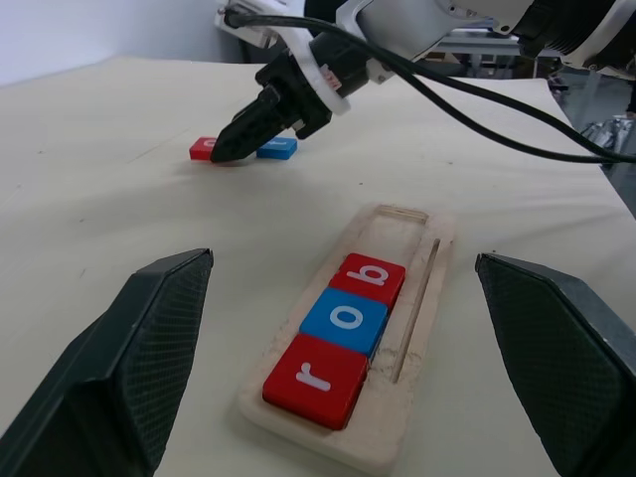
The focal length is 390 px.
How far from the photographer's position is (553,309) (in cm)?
7.2

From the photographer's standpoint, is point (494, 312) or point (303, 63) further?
point (303, 63)

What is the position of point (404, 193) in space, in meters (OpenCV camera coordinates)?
(0.069, -0.038, 0.311)

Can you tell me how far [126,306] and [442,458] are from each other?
0.422 feet

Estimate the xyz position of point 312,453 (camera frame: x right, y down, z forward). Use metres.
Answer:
(-0.002, 0.079, 0.145)

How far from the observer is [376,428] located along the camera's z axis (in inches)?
5.60

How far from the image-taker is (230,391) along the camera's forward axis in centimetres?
16.7

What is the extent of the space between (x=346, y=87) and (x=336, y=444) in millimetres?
231

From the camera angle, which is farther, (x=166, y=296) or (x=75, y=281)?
(x=75, y=281)

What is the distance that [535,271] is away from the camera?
81 mm

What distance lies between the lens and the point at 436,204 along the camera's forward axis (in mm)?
299

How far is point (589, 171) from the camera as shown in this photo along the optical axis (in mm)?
347

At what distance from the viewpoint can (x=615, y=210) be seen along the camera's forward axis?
11.43 inches

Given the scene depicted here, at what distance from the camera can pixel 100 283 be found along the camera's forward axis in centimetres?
22.1

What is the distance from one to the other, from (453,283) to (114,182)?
0.922ft

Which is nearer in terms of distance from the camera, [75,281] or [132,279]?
[132,279]
